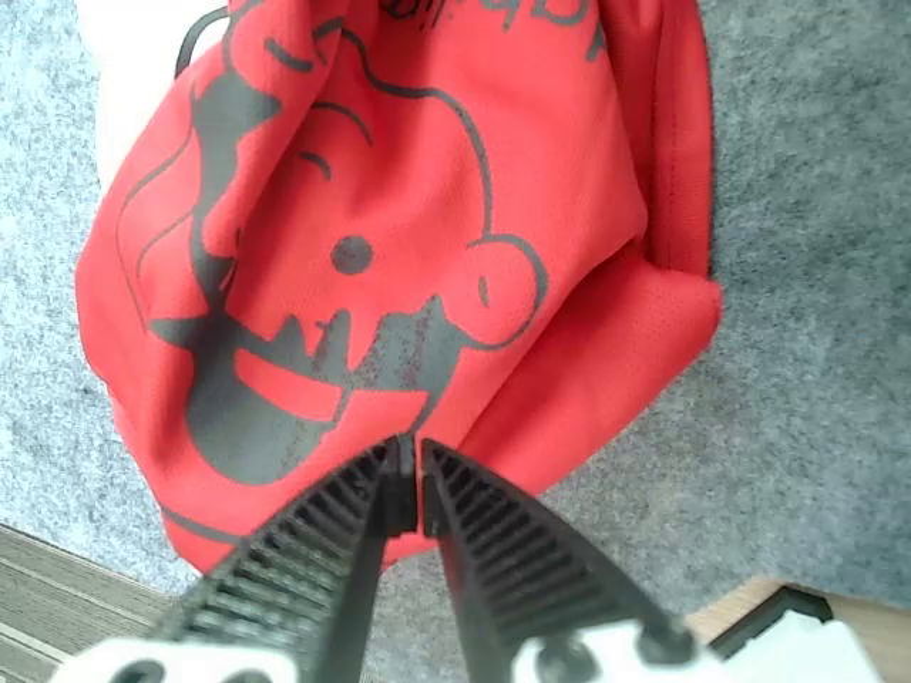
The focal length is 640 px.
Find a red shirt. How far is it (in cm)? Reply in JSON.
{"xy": [386, 242], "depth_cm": 15.0}
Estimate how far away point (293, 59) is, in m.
0.130
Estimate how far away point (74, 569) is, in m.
1.160
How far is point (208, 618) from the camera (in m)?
0.083
